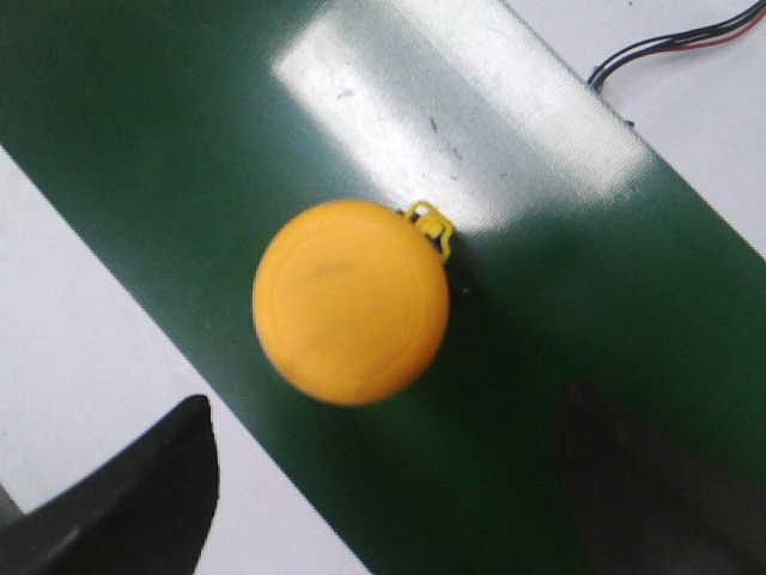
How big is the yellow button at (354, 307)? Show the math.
Real size ≈ 3.9 cm
Edges: (279, 231), (420, 373)
Size in pixels = √((420 − 279)² + (373 − 231)²) = 200 px
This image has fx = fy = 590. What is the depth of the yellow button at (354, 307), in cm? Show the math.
Distance = focal length × real size ÷ size in pixels = 590 × 3.9 ÷ 200 = 11.5 cm
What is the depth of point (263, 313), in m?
0.114
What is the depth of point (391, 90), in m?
0.181
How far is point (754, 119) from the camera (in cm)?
23.1
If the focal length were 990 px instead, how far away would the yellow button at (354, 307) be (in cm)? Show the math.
Distance = focal length × real size ÷ size in pixels = 990 × 3.9 ÷ 200 = 19.3 cm
